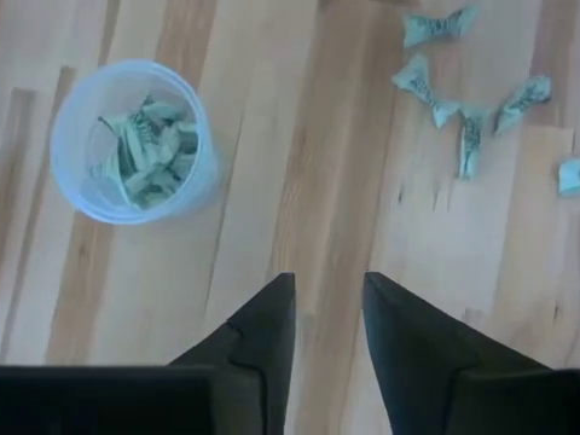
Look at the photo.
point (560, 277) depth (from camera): 0.290m
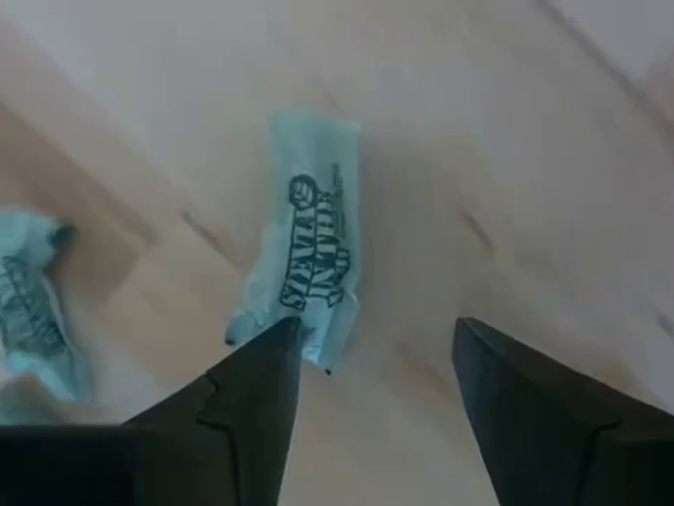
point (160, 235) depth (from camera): 0.115m
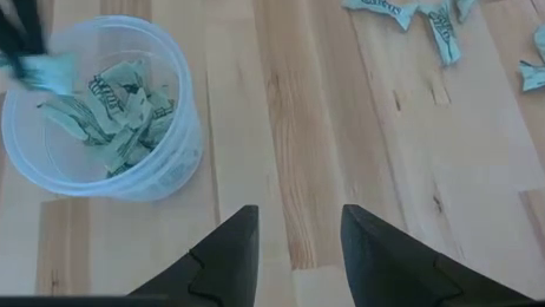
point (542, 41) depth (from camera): 0.278m
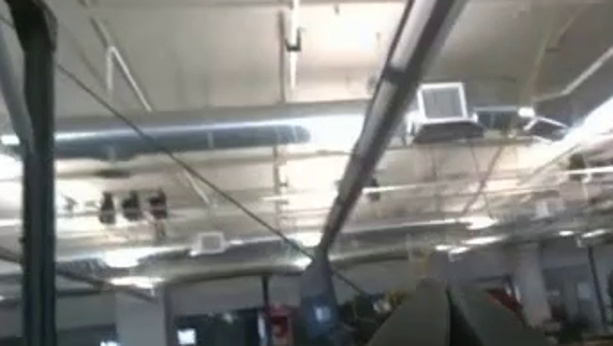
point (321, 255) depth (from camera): 4.787m
